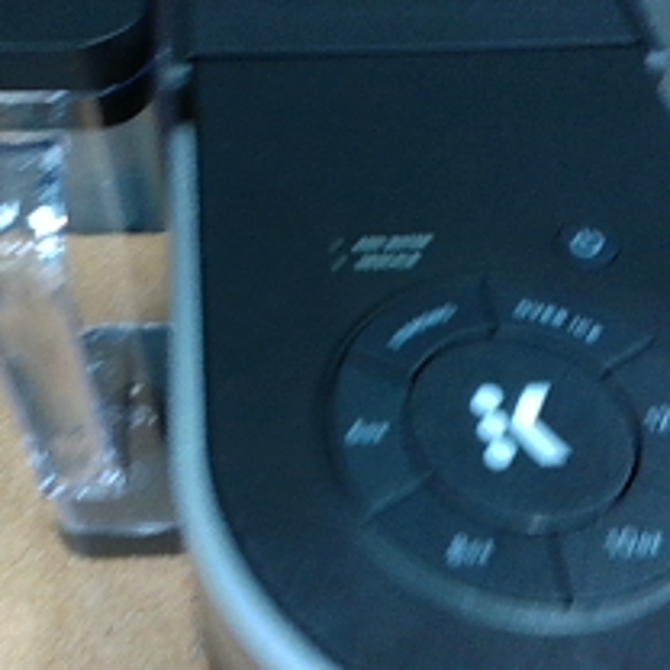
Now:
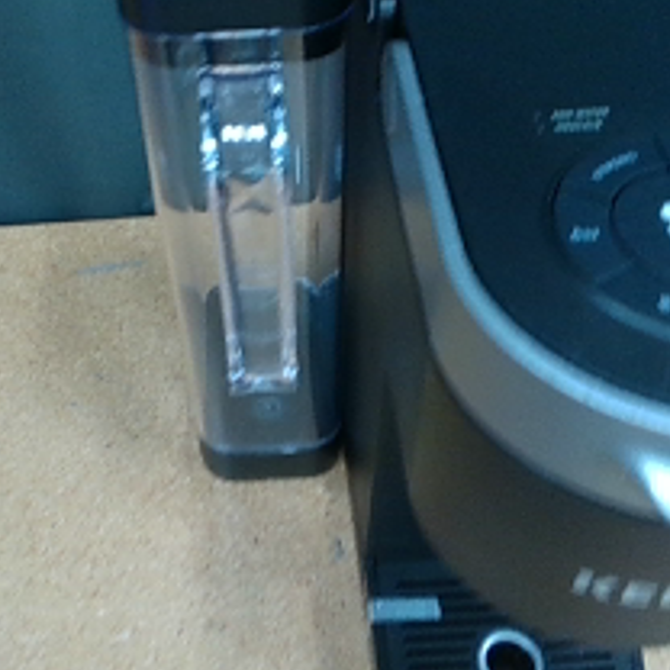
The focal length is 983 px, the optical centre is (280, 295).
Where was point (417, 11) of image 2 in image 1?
[214, 85]
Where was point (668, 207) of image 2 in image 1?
[484, 393]
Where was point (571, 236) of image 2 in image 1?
[348, 435]
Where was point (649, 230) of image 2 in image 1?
[453, 428]
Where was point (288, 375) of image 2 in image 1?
[107, 481]
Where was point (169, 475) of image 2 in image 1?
[18, 549]
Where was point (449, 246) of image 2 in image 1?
[185, 445]
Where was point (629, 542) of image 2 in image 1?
out of view
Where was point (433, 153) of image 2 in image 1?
[194, 295]
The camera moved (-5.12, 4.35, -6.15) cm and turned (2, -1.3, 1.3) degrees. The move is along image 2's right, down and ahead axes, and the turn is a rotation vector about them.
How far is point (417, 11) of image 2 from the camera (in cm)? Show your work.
In image 1: (214, 85)
Lens distortion: small
Without the rotation = (214, 85) rotated by (-2, 1.3, -1.3) degrees = (232, 122)
Shift in x = 232 - 417 = -185 px
Pixels from centre = 232 - 280 = -48 px
Depth = (focal length * move right - pixels from centre * move ahead) / shift = (983 * (-5.12) - (-48) * (-6.15)) / (-185) = (-5032.96 - 295.2) / (-185) = -5328.16 / (-185) = 28.8 cm
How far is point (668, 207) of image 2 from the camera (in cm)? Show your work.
In image 1: (484, 393)
Lens distortion: small
Without the rotation = (484, 393) rotated by (-2, 1.3, -1.3) degrees = (511, 423)
Shift in y = 423 - 207 = 216 px
Pixels from centre = 423 - 295 = 128 px
Depth = (focal length * move down - pixels from centre * move ahead) / shift = (983 * 4.35 - 128 * (-6.15)) / 216 = (4276.05 - (-787.2)) / 216 = 5063.25 / 216 = 23.4 cm
